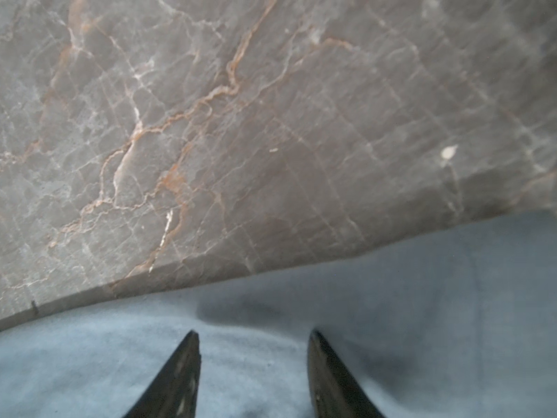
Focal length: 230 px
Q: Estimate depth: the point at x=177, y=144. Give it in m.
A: About 0.100 metres
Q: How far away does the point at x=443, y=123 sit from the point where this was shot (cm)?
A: About 8.3 centimetres
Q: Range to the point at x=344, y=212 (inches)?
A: About 3.6 inches
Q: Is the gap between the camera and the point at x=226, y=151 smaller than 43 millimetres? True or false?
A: False
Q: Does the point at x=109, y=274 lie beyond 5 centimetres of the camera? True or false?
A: True
